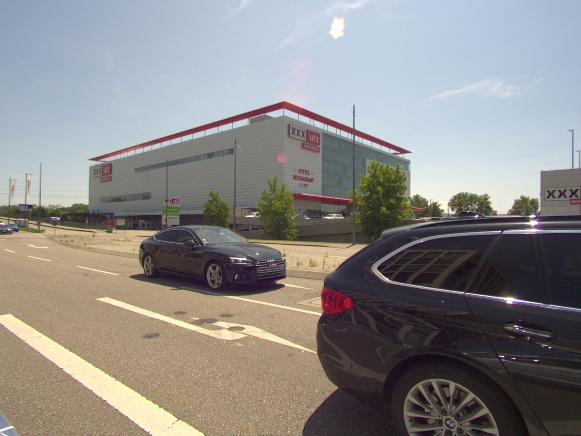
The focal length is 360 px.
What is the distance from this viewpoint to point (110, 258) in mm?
15554

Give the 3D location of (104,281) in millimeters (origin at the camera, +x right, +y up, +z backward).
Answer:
(-4756, -1575, -8917)

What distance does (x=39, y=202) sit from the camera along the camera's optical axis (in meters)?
58.1

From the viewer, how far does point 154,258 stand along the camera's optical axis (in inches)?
372

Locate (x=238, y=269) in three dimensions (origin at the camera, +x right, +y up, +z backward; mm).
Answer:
(-1078, -1025, -7376)

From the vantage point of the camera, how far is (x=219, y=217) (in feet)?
166

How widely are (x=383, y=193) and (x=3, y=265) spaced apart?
28878 mm

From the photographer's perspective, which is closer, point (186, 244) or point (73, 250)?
point (186, 244)

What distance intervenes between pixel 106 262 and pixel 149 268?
18.5 feet

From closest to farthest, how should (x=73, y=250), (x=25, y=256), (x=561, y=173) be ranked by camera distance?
(x=25, y=256) → (x=73, y=250) → (x=561, y=173)

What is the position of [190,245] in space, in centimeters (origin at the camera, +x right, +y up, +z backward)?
(-233, -63, -826)

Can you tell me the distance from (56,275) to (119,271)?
1751mm

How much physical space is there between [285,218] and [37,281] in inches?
1333

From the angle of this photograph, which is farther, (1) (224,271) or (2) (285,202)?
(2) (285,202)

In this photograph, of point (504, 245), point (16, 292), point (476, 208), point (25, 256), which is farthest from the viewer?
point (25, 256)

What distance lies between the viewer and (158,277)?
9.48 m

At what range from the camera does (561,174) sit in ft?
102

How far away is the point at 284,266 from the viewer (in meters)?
8.11

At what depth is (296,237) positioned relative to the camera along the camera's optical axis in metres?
43.2

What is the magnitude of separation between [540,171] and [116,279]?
3488cm

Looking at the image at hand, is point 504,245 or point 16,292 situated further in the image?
point 16,292

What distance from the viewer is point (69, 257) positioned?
1594 cm

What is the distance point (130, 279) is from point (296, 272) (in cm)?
438
